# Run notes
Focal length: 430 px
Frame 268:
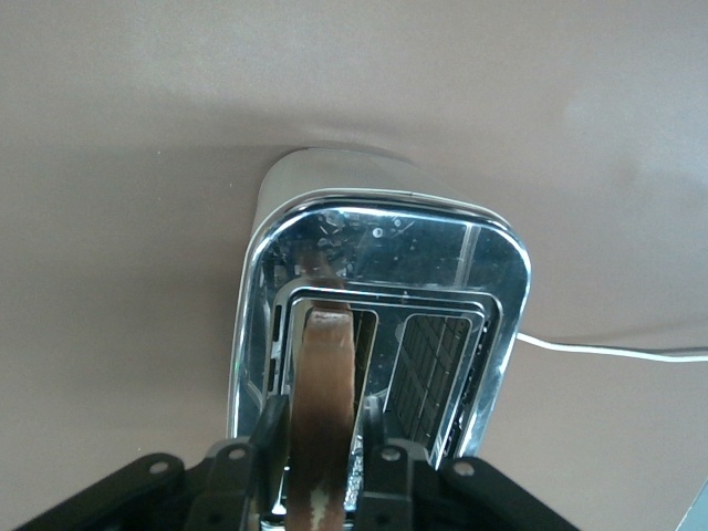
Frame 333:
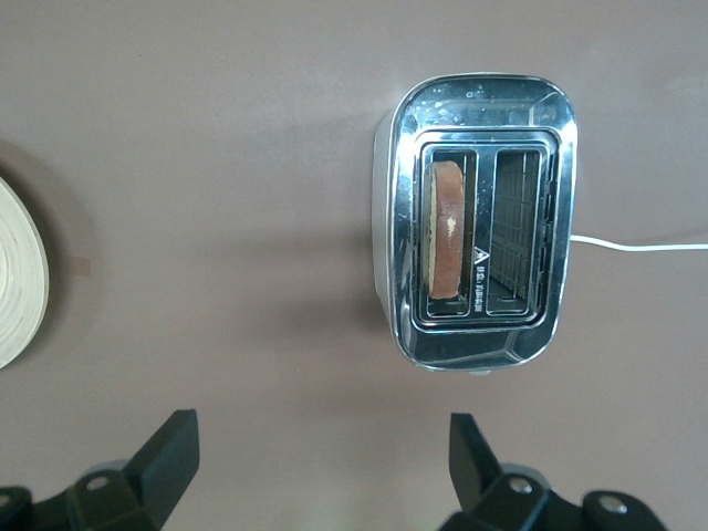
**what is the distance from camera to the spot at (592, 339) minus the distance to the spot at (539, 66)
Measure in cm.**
8.1 centimeters.

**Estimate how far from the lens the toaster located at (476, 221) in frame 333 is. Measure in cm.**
35.3 centimeters.

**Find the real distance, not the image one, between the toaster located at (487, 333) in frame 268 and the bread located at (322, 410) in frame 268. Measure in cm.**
12.8 centimeters.

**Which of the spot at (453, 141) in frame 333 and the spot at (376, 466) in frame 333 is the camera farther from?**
The spot at (376, 466) in frame 333.

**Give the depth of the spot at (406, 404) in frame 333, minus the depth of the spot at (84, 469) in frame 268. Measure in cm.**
14.8 centimeters.

